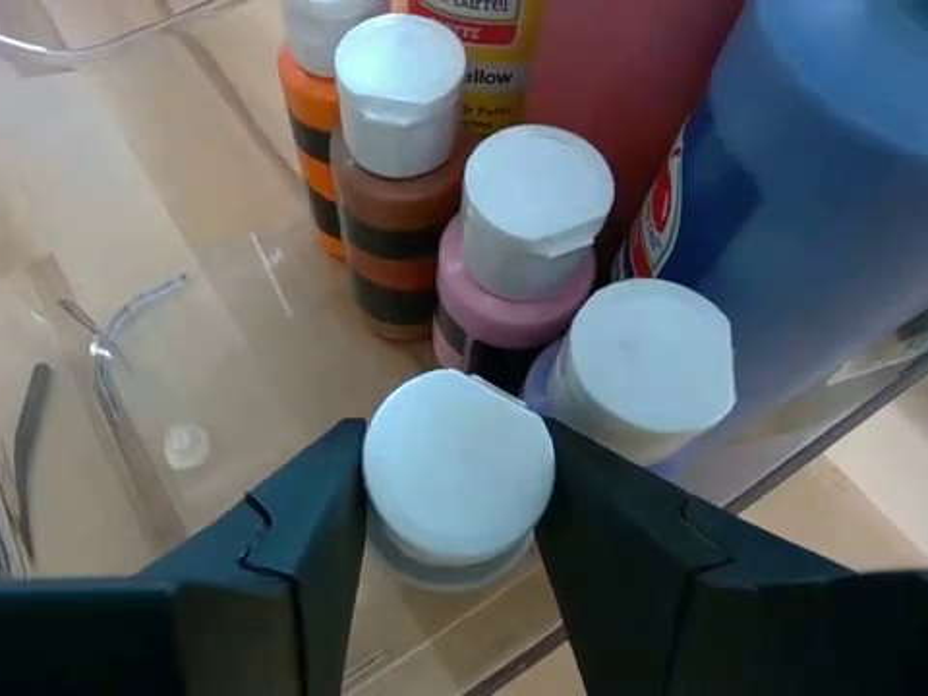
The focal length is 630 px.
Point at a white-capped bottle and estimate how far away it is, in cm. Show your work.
Pixel: (459, 470)
Endpoints: (368, 425), (537, 518)
Apparent size = √((537 - 368)² + (518 - 425)²) = 193 px
True size ≈ 2.6 cm
Distance from the camera = focal length × true size / apparent size = 630 × 2.6 / 193 = 8.5 cm
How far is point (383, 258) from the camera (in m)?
0.163
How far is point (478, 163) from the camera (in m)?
0.113
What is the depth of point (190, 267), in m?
0.224
